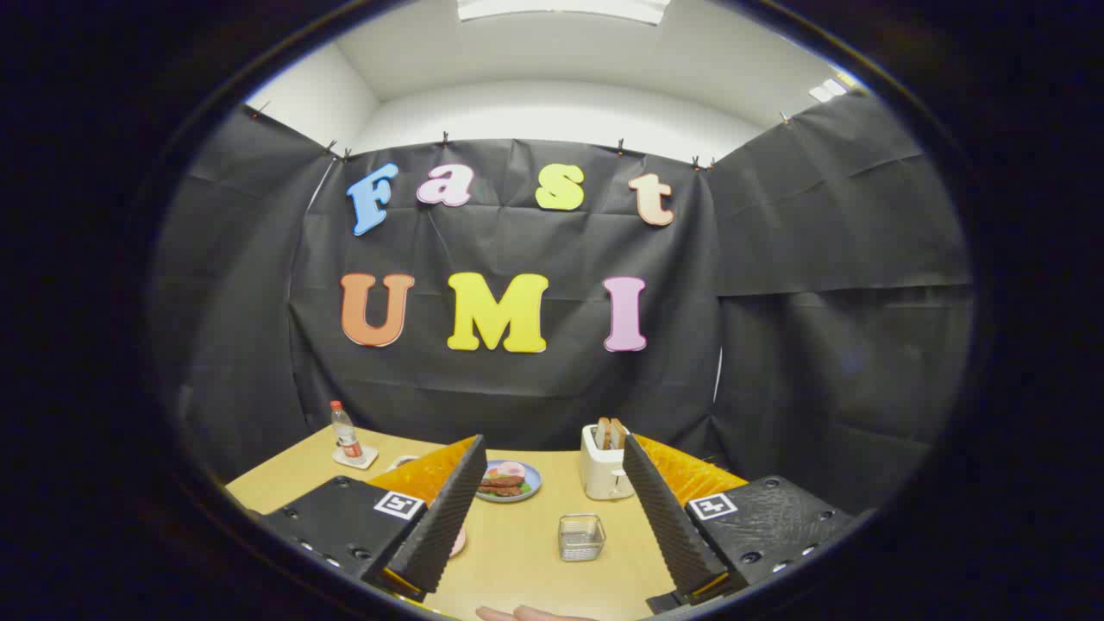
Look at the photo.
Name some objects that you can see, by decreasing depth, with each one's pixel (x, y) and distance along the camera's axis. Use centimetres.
- pink letter I: [624, 335], 98.6 cm
- yellow letter M: [518, 308], 97.4 cm
- blue letter F: [365, 193], 90.1 cm
- orange letter U: [355, 286], 87.8 cm
- plastic bottle: [342, 424], 50.7 cm
- white toaster: [603, 476], 50.7 cm

